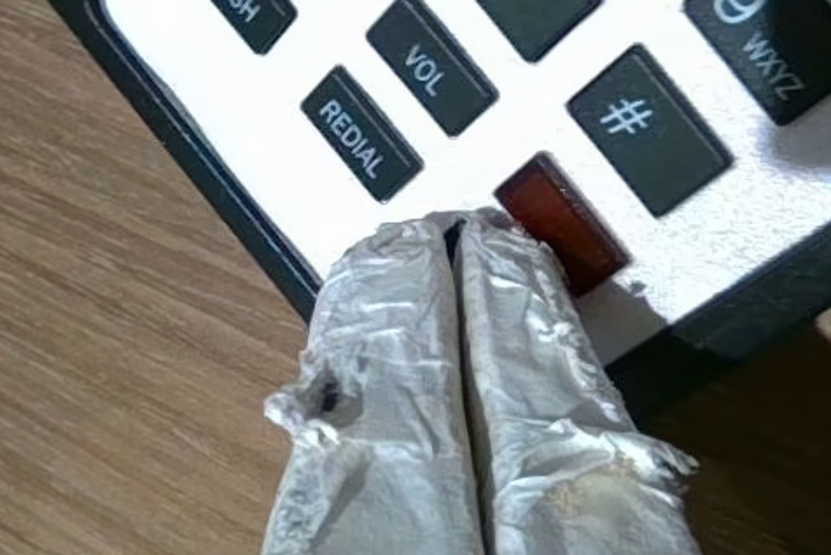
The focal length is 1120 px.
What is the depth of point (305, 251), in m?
0.138
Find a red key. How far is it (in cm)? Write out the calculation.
Location: (560, 223)
Endpoints: (517, 169), (605, 280)
Size in the image = √((605 − 517)² + (280 − 169)²) = 142 px
Actual size ≈ 1.5 cm
Depth = focal length × actual size ÷ size in the image = 1120 × 1.5 ÷ 142 = 11.8 cm
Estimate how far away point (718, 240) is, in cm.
11.4
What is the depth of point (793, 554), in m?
0.153
